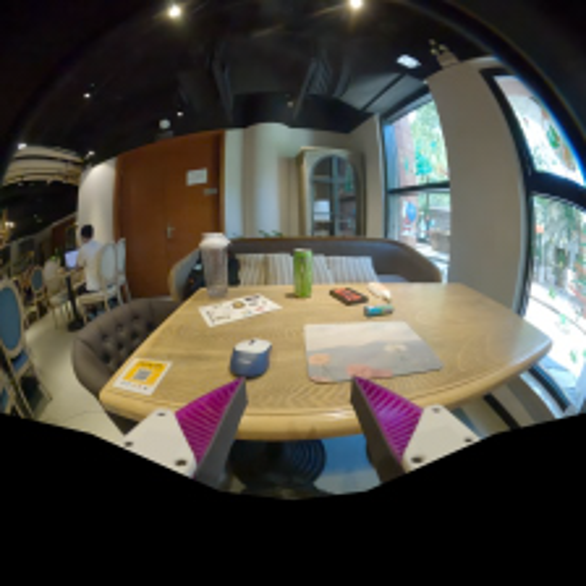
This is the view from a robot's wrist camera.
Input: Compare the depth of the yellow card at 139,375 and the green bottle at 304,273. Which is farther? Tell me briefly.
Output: That would be the green bottle.
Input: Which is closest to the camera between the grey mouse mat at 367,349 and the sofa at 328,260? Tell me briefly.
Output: It's the grey mouse mat.
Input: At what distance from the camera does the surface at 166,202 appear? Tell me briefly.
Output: I'd say 110.9 in.
